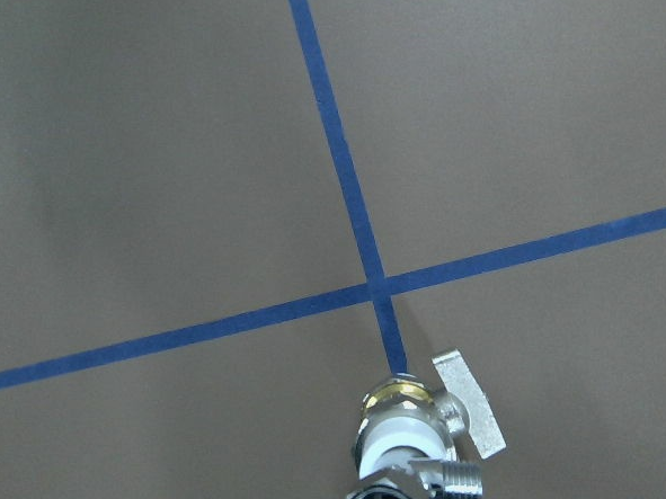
depth of point (603, 468) (centimeters):
27
3D dist point (116, 65) to point (603, 468) (centimeters):
35
camera depth of point (228, 59) (centimeters):
29
camera range to point (639, 279) (centimeters):
26
Distance (point (477, 330), point (506, 172)) (centimeters):
8
estimated depth of point (477, 330) (centimeters):
28
estimated depth of point (116, 65) (centimeters):
30
